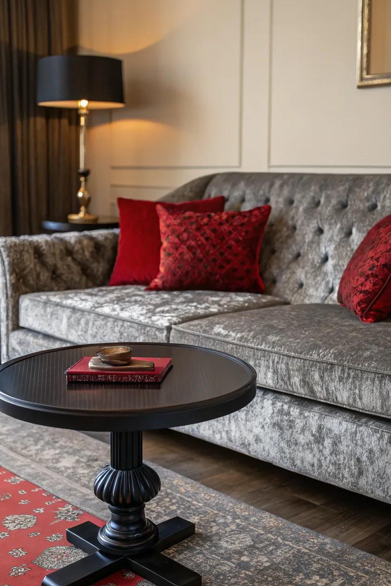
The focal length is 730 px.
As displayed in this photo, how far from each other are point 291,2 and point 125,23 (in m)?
1.22

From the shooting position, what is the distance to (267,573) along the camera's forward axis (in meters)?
1.71

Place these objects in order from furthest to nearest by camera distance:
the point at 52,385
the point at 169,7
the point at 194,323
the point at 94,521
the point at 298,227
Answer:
the point at 169,7, the point at 298,227, the point at 194,323, the point at 94,521, the point at 52,385

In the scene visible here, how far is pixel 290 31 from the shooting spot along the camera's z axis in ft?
11.0

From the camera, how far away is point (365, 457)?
6.39 ft

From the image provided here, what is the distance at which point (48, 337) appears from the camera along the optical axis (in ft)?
9.86

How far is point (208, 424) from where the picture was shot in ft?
7.90

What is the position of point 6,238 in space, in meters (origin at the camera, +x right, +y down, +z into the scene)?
(-0.80, -0.23, 3.10)

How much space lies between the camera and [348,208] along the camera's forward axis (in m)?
2.85

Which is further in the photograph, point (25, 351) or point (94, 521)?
point (25, 351)

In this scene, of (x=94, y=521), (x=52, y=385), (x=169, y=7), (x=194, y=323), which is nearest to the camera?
(x=52, y=385)

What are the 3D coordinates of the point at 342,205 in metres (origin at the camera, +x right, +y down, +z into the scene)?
(0.59, -0.35, 2.90)

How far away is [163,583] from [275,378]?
732 millimetres

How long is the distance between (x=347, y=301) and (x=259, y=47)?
1569mm

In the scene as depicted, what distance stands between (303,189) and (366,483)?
1450mm

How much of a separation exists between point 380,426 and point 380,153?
1496 mm

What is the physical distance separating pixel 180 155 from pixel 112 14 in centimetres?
102

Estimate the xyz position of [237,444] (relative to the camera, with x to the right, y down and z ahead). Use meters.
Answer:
(0.13, 0.48, 2.32)

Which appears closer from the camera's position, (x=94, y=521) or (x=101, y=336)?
(x=94, y=521)

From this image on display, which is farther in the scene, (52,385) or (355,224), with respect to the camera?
(355,224)

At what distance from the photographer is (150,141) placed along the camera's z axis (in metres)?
4.09

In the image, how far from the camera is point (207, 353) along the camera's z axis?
75.8 inches

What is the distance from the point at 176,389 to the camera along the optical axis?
5.19 feet
